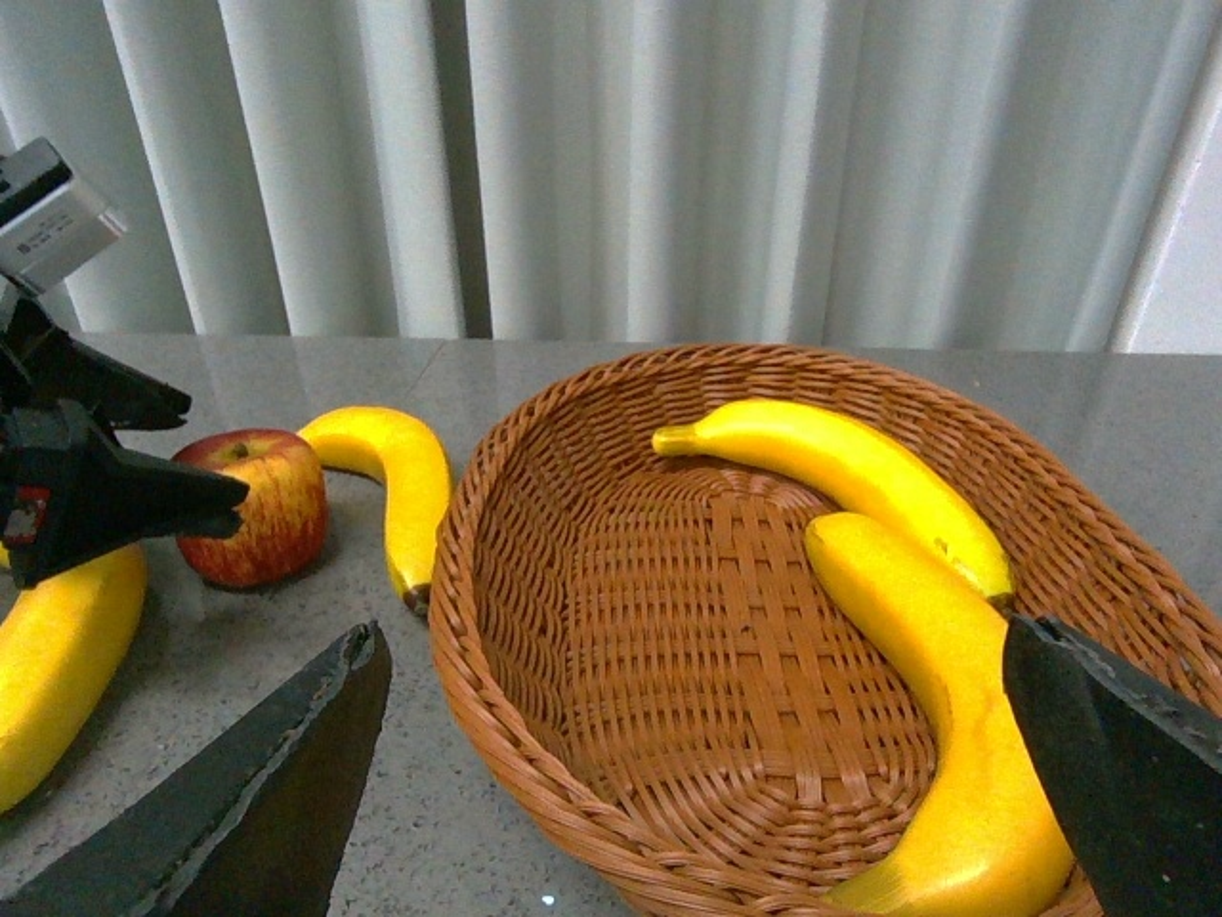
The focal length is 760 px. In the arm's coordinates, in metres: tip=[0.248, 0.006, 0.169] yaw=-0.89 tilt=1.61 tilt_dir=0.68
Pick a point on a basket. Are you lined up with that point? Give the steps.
Basket: pixel (573, 480)
Spot straight below the gripper: below the picture
Offset right in the picture ≈ -0.031 m
Offset up in the picture ≈ 0.262 m
Picture right, in the arm's axes = (cos(yaw), sin(yaw)) = (cos(-0.89), sin(-0.89)) = (0.629, -0.777)
Picture up, in the arm's axes = (-sin(yaw), cos(yaw)) = (0.777, 0.629)
Move = offset right × picture right + offset up × picture up = -0.031 × (0.629, -0.777) + 0.262 × (0.777, 0.629) = (0.184, 0.189) m
Goal = tip + move = (0.248, 0.006) + (0.184, 0.189) = (0.432, 0.195) m
Length of the move = √(0.184² + 0.189²) = 0.264 m
Lined up (within 0.02 m)? 0.264 ≥ 0.02, so no
